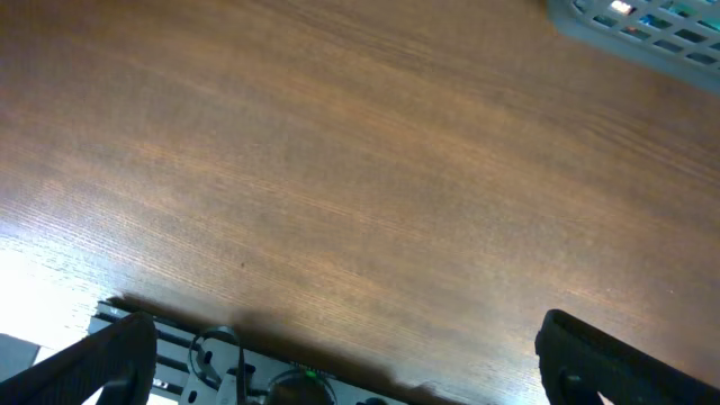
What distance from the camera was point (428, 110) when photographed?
0.39 metres

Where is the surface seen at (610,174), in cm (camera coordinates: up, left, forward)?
(3.2, -27.6, 40.0)

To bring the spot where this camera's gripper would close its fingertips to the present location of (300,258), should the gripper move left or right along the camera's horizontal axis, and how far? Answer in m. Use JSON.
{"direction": "left", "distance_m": 0.058}

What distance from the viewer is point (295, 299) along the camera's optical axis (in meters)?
0.36

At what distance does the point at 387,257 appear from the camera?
0.37 metres

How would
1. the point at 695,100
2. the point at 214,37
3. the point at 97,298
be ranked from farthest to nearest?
the point at 695,100
the point at 214,37
the point at 97,298

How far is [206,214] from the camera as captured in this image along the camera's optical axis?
0.36m

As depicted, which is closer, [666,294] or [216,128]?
[216,128]

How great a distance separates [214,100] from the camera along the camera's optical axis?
36.8 cm

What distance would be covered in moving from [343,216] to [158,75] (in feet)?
0.77

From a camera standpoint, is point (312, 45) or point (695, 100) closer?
point (312, 45)

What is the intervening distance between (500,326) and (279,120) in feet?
1.01

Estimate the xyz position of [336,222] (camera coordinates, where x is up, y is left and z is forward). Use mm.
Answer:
(-19, 24, 369)

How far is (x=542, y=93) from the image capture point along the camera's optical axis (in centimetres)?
40.1

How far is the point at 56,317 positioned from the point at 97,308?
0.04 metres

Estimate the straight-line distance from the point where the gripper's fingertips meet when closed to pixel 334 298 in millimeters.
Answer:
274

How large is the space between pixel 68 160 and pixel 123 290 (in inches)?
5.42

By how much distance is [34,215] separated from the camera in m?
0.34

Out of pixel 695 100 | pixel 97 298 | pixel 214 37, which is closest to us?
pixel 97 298

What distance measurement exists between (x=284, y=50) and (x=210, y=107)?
96mm

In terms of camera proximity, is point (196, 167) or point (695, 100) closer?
point (196, 167)

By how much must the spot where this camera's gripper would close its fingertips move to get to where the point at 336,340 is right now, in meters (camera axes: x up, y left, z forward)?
(-0.101, 0.023, 0.263)

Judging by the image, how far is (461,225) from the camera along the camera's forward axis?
1.248ft

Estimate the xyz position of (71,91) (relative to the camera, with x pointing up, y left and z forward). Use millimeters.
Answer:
(110, 285, 356)

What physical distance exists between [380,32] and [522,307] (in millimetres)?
327

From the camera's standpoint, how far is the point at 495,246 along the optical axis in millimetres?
382

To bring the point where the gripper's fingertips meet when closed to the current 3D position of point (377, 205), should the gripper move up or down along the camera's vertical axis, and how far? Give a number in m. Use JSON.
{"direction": "up", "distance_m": 0.032}
